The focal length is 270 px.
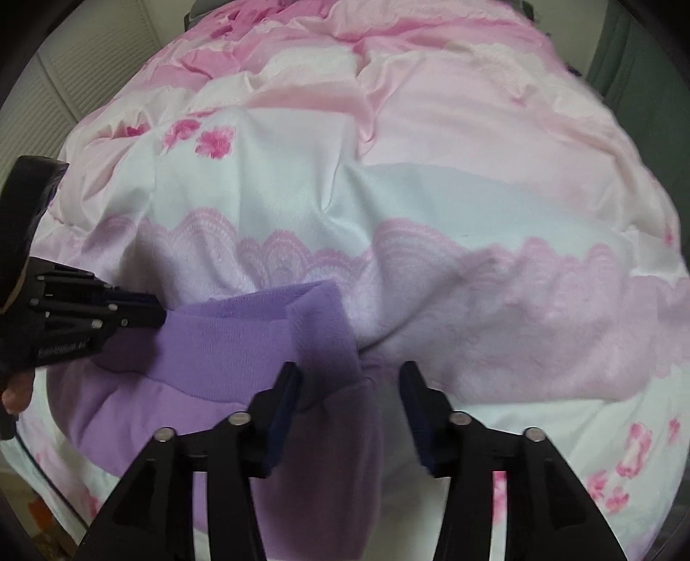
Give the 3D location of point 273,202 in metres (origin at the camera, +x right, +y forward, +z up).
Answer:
(-0.044, 0.143, 0.055)

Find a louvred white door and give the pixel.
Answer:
(86, 55)

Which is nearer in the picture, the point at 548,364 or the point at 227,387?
the point at 548,364

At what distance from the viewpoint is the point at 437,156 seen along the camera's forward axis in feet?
0.562

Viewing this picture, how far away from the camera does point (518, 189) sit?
0.135 meters

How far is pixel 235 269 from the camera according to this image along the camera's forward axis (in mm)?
162

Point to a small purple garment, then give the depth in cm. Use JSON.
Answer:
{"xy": [224, 345], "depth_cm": 15.7}

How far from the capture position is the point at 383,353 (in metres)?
0.166

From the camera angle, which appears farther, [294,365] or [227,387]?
[227,387]

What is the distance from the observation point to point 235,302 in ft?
0.503

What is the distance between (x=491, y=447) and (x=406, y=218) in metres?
0.102

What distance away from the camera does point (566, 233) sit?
115mm

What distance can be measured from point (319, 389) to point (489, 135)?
22.2 cm

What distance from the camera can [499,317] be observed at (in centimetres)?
12.1

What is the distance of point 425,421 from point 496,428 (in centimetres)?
12.8

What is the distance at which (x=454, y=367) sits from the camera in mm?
153

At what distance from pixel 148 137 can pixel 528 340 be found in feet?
1.140

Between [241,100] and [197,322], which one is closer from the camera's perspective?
[197,322]

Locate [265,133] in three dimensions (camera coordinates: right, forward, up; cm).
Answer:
(-6.0, 15.7, 11.7)
